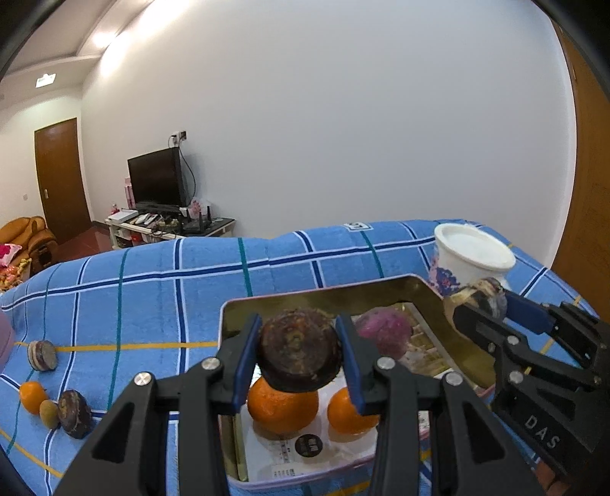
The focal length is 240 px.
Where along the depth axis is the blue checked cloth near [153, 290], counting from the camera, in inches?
~8.8 in

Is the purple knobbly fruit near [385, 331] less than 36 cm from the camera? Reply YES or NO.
YES

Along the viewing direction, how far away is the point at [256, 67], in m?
~0.992 m

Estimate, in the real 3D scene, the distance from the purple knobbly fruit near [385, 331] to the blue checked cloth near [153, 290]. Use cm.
~23.7 cm

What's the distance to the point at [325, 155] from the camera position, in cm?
~110.9 cm

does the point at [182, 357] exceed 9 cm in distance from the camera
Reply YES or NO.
YES

